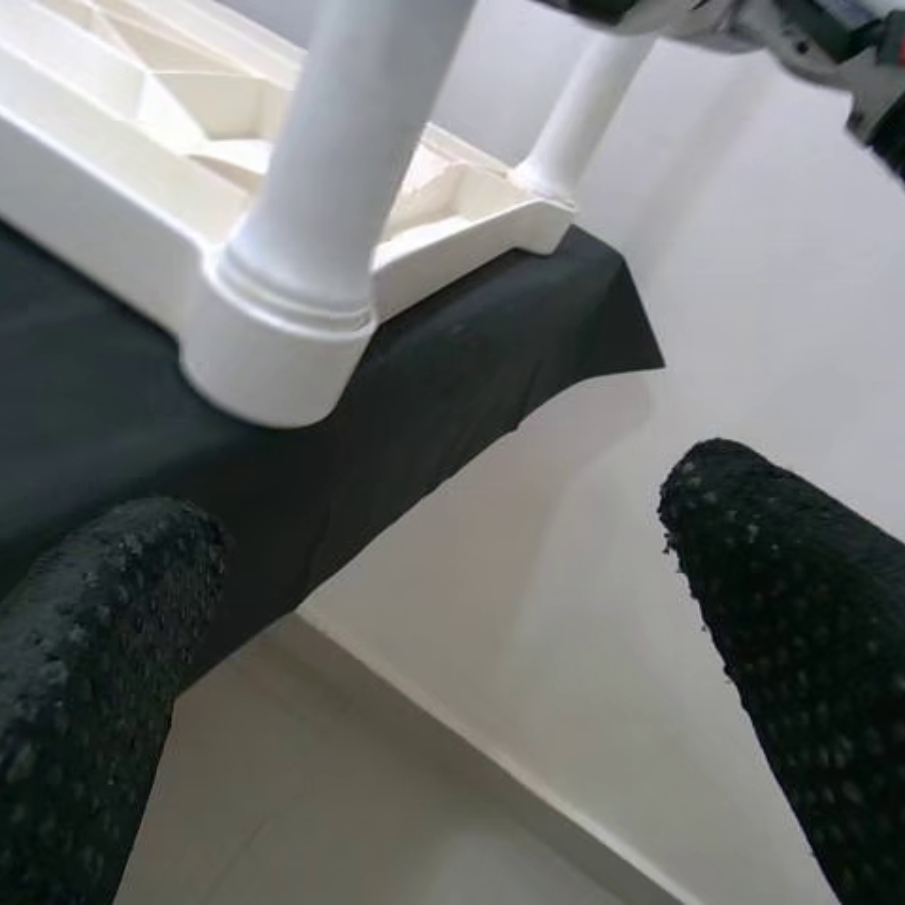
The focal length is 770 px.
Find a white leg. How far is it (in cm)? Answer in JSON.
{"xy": [551, 170], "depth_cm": 53.0}
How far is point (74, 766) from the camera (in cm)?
6.3
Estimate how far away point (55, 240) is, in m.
0.273
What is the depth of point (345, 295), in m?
0.248
